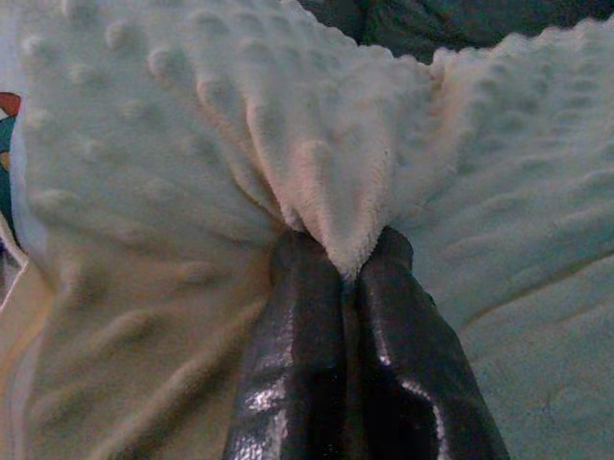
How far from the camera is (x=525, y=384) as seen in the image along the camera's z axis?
0.284ft

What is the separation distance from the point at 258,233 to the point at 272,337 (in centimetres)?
4.0

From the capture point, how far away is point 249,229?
0.320 ft

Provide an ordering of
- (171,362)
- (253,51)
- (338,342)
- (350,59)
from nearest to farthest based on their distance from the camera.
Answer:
(338,342) < (171,362) < (253,51) < (350,59)

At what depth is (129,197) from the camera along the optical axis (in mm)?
94

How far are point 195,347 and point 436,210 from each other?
72 mm

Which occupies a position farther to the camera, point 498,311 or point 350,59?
point 350,59

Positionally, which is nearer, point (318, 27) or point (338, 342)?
point (338, 342)

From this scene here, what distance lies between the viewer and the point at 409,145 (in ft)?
0.39

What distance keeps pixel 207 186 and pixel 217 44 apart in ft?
0.14

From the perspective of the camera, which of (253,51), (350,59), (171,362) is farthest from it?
(350,59)

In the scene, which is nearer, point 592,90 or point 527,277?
point 527,277

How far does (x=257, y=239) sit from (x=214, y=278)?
14 mm

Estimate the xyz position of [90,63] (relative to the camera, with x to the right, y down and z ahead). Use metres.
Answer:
(-0.059, -0.044, 0.102)

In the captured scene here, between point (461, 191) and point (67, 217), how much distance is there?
0.10 m

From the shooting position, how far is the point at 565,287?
0.327ft

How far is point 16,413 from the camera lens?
72mm

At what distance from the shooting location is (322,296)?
68 mm

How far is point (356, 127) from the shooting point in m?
0.10

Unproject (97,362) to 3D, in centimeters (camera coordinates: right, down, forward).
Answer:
(-4.4, 2.7, 7.9)

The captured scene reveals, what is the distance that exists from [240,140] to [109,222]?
38 mm

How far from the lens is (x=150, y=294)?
8.9cm

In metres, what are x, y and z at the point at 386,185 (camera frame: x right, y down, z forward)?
(0.017, -0.011, 0.091)
